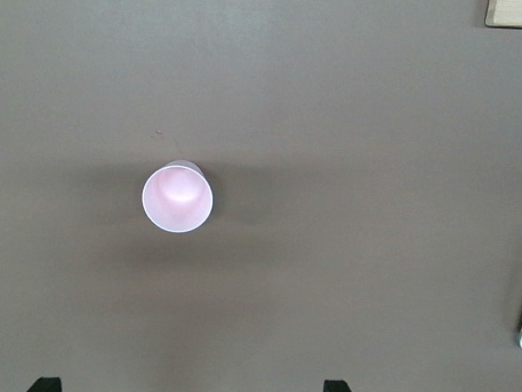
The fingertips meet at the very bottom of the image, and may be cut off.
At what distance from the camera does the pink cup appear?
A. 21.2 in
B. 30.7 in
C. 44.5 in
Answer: A.
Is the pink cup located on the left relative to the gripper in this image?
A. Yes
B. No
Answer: A.
